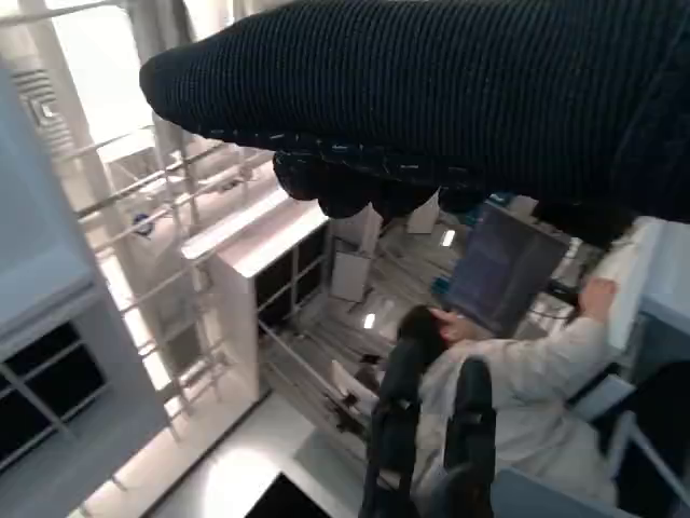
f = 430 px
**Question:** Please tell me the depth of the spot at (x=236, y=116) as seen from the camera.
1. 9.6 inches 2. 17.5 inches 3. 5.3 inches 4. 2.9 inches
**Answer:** 4

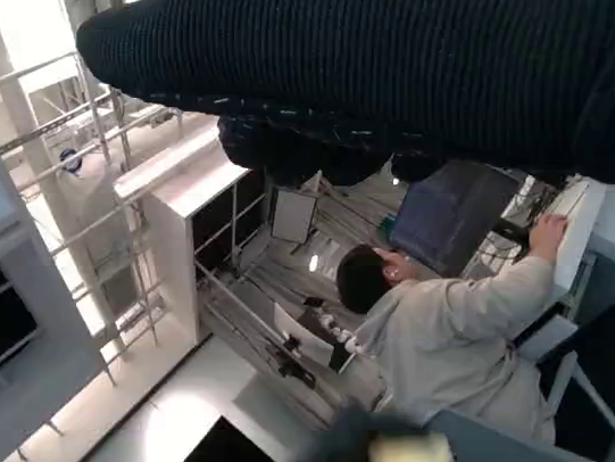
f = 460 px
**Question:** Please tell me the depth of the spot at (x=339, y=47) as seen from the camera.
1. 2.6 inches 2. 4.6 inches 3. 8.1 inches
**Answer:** 1

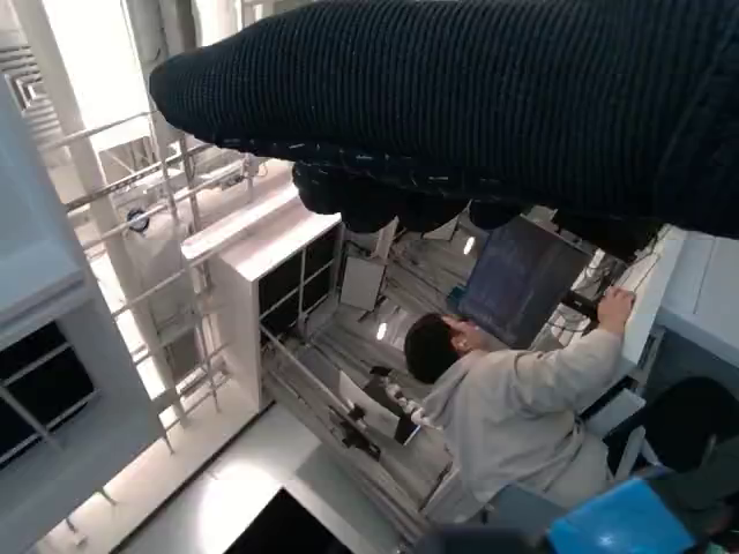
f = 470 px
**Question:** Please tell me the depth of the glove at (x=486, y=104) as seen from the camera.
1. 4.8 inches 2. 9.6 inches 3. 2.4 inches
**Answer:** 3

